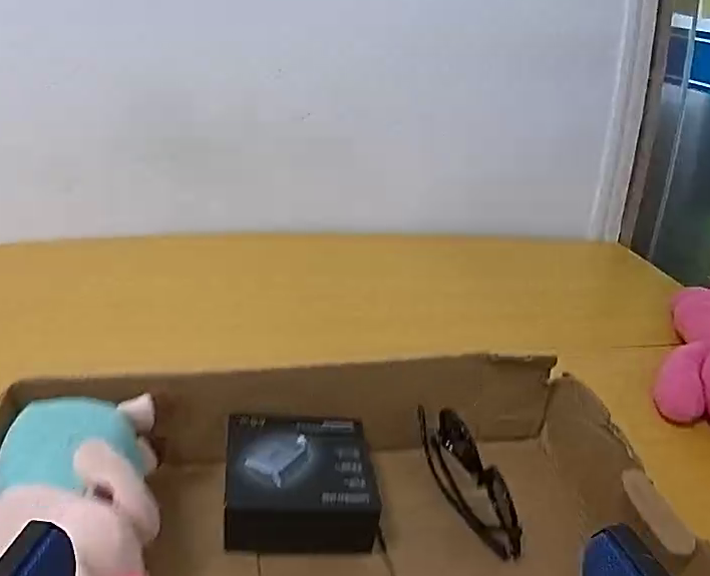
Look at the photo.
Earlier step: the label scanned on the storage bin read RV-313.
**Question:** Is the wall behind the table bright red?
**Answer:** No, it's a pale whitish colour.

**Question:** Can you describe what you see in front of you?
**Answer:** A shallow cardboard box holding a plush toy, a small black box and a pair of sunglasses sits on a yellow wooden table against a pale wall, with something pink and soft at the right edge.

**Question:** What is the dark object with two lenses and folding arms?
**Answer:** It is a pair of sunglasses.

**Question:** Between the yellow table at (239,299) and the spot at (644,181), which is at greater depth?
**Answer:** The spot at (644,181).

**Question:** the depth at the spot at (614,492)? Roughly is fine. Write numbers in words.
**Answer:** Forty-one centimetres.

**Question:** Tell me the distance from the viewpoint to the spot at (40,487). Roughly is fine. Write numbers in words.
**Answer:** Twenty-nine centimetres.

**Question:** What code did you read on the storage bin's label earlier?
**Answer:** RV-313

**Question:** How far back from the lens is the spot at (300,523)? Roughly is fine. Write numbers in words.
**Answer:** Thirty-seven centimetres.

